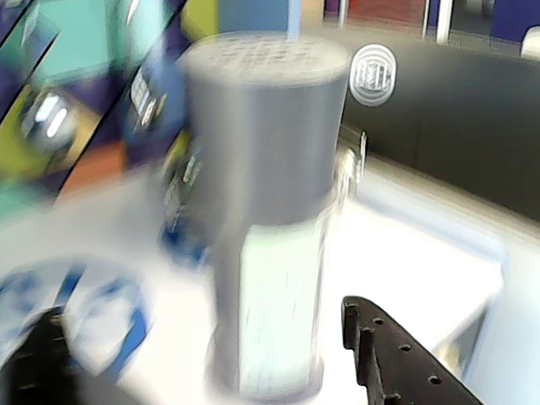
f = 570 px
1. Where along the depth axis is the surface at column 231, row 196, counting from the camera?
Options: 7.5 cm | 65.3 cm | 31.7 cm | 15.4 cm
15.4 cm
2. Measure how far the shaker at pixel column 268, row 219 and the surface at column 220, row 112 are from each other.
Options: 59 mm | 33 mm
33 mm
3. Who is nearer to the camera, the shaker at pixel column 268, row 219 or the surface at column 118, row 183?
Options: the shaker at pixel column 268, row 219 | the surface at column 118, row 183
the shaker at pixel column 268, row 219
